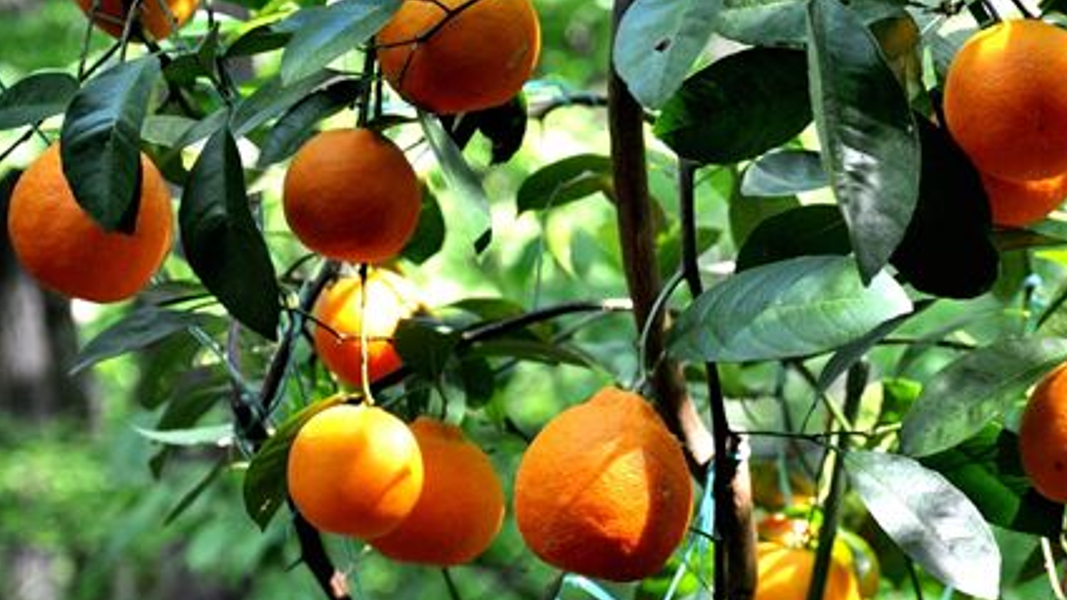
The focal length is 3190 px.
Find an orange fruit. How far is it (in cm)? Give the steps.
Location: (606, 490)
Endpoints: (598, 576), (613, 390)
Size in the image = √((613 - 598)² + (576 - 390)²) = 187 px
Actual size ≈ 7.4 cm
Depth = focal length × actual size / size in the image = 3190 × 7.4 / 187 = 126.2 cm
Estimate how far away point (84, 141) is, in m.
1.25
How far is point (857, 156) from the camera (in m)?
1.16
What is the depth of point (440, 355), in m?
1.41
